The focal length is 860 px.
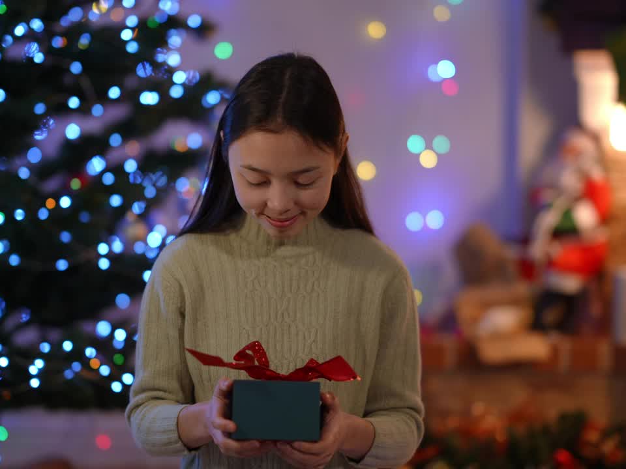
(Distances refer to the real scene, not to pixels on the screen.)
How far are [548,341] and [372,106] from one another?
4.59 ft

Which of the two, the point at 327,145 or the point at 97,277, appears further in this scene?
the point at 97,277

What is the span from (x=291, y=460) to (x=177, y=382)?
21 centimetres

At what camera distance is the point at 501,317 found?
3.54 meters

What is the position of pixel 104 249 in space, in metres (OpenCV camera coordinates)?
(-0.54, 0.04, 2.24)

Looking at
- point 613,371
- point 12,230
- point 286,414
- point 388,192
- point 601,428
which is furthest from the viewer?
point 388,192

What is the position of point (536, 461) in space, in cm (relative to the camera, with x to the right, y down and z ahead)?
(67, 68, 256)

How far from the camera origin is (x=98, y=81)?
233cm

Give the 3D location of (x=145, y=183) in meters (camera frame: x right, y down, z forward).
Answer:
(-0.48, -0.15, 2.44)

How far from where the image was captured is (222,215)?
47.8 inches

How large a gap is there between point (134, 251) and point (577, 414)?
149cm

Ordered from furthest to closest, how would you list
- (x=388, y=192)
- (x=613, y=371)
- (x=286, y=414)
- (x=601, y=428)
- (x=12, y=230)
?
(x=388, y=192) → (x=613, y=371) → (x=601, y=428) → (x=12, y=230) → (x=286, y=414)

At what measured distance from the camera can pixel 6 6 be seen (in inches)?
80.4

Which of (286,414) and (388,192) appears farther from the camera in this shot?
(388,192)

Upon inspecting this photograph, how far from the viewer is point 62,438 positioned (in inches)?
141

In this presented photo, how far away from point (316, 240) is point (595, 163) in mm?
2647

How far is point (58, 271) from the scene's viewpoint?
8.14 feet

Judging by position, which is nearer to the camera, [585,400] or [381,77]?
[585,400]

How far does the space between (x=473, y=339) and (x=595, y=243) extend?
0.65m

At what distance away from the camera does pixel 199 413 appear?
1.08 meters

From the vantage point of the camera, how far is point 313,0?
406 centimetres

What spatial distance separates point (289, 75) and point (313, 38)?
3038 mm

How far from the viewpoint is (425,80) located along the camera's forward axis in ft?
13.5
